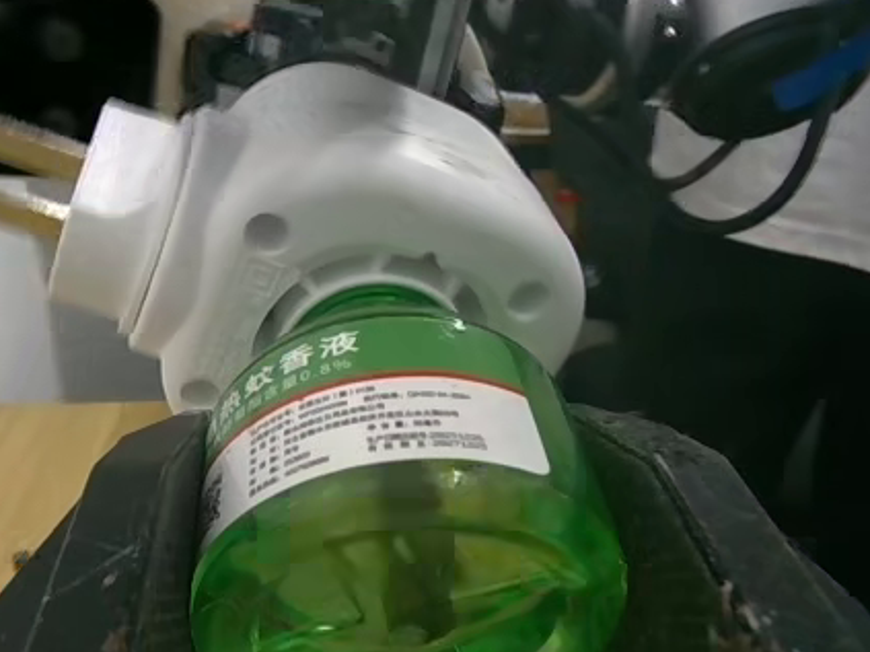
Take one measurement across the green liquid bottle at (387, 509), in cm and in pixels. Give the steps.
Real size ≈ 3.6 cm
Edges: (204, 502), (607, 518)
Size in the image = √((607 − 204)² + (518 − 502)²) = 403 px
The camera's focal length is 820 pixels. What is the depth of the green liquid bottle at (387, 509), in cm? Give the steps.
Distance = focal length × real size / size in the image = 820 × 3.6 / 403 = 7.3 cm
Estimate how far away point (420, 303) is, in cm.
10.3
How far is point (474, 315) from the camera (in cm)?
11.0
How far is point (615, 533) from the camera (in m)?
0.074
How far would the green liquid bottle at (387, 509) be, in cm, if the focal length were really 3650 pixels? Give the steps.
Distance = focal length × real size / size in the image = 3650 × 3.6 / 403 = 32.6 cm
